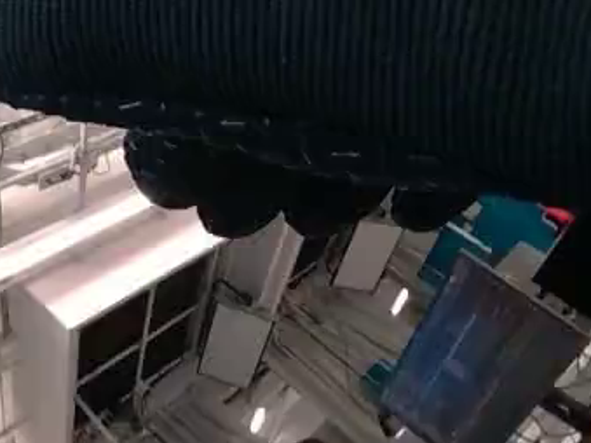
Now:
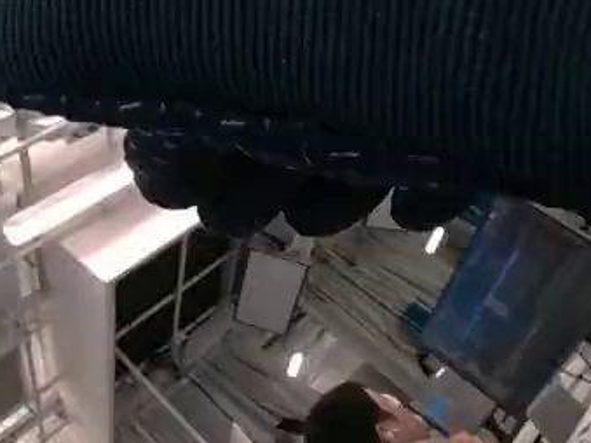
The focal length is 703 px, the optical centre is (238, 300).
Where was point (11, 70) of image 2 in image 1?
on the gripper
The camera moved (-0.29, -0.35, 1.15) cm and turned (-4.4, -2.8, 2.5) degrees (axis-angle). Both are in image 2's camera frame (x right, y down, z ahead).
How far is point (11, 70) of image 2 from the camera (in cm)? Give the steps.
Same point in image 1: it moves with the camera, so can't triangulate
Depth ≈ 8.0 cm
